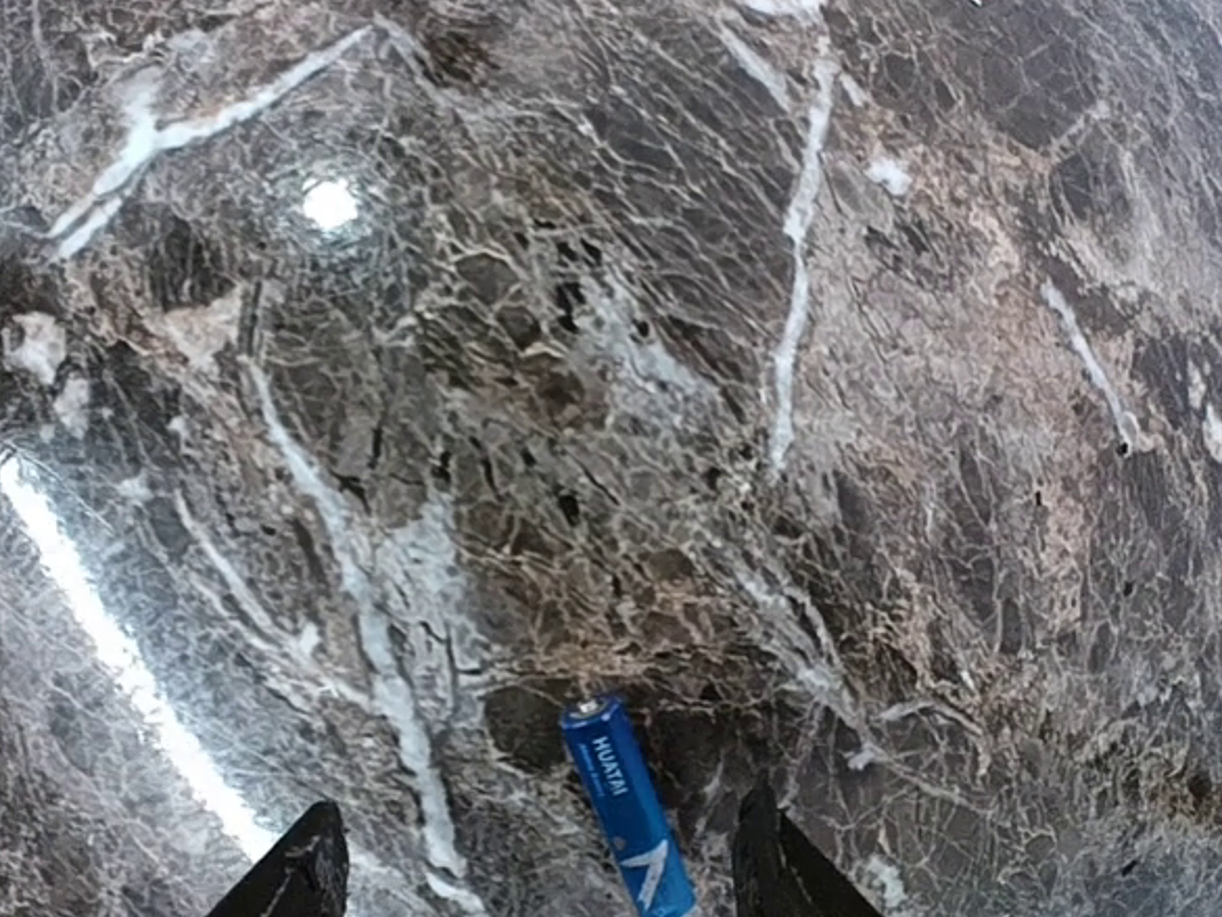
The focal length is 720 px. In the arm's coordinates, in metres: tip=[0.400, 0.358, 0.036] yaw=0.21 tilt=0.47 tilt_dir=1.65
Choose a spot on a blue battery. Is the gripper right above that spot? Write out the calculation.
Blue battery: pixel (596, 730)
Spot straight below the gripper: (534, 789)
Offset right in the image ≈ 0.009 m
Offset up in the image ≈ 0.014 m
Image right, in the arm's axes = (cos(yaw), sin(yaw)) = (cos(0.21), sin(0.21)) = (0.978, 0.208)
Image up, in the arm's axes = (-sin(yaw), cos(yaw)) = (-0.208, 0.978)
Move = offset right × image right + offset up × image up = 0.009 × (0.978, 0.208) + 0.014 × (-0.208, 0.978) = (0.006, 0.016) m
Target = tip + move = (0.400, 0.358) + (0.006, 0.016) = (0.406, 0.374) m
Length of the move = √(0.006² + 0.016²) = 0.017 m
Lined up (within 0.02 m)? 0.017 < 0.02, so yes
